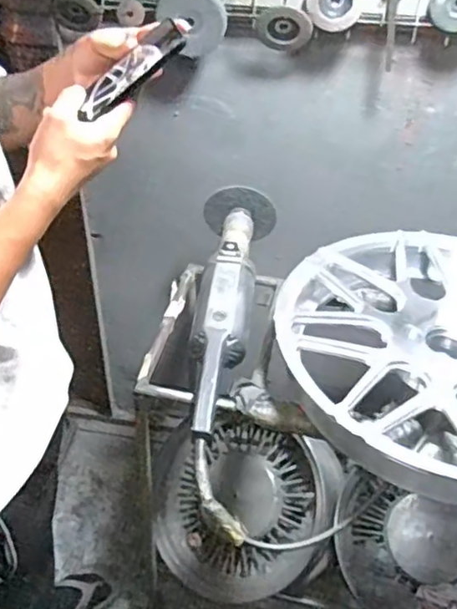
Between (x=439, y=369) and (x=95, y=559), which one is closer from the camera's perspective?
(x=439, y=369)

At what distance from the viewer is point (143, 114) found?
3.749 ft

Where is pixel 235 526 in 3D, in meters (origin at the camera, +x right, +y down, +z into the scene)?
(0.008, 0.276, 0.788)

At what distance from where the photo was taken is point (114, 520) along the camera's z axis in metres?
1.484

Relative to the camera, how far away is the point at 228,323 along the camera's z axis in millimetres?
924

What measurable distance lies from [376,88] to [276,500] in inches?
29.84

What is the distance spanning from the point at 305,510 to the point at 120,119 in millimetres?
815

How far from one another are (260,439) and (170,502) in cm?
21.9

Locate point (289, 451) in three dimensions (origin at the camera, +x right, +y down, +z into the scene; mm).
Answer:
(116, 279, 1199)

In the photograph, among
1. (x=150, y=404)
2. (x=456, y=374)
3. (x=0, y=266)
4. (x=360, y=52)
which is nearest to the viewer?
(x=0, y=266)

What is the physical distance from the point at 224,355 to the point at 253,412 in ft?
0.304

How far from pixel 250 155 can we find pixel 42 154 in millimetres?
690

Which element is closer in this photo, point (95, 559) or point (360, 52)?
point (360, 52)

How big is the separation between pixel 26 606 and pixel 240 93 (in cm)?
110.1

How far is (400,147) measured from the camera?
1.116m

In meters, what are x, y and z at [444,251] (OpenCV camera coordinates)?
(0.354, -0.088, 1.018)

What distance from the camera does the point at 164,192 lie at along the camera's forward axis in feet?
4.166

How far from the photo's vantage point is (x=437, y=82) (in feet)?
3.383

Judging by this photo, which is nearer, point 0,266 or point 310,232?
point 0,266

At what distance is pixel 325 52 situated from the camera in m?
1.031

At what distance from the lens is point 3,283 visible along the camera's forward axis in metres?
0.564

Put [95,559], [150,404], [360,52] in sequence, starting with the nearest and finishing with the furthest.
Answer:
[360,52] → [95,559] → [150,404]

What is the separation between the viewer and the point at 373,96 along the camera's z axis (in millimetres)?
1058
